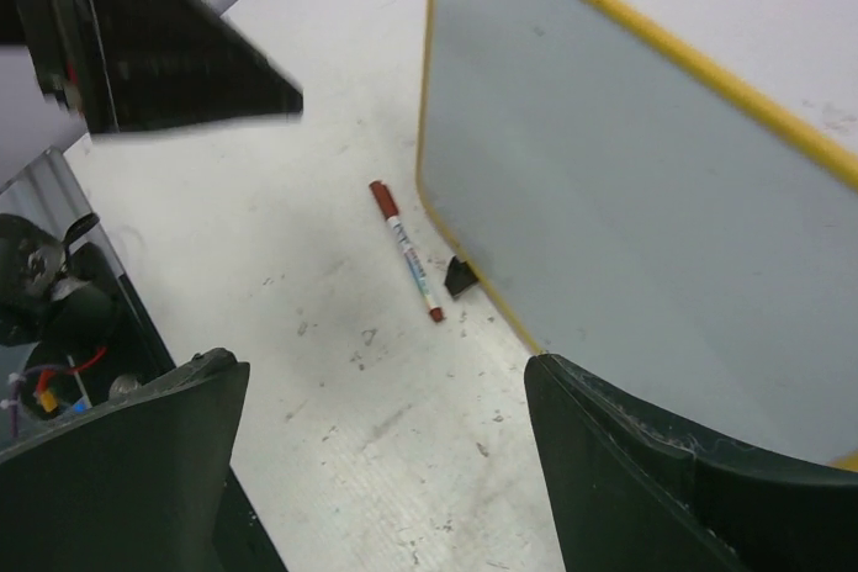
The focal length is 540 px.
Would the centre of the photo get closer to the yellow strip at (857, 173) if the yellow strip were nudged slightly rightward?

no

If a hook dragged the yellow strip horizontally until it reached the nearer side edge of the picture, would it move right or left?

right

